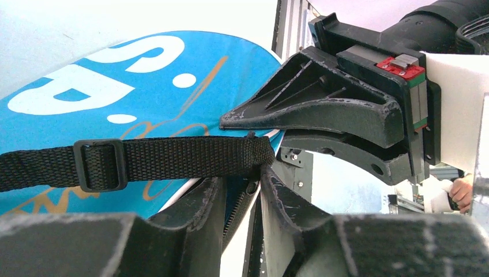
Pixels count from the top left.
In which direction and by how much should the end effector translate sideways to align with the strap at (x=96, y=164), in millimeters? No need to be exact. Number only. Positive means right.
-65
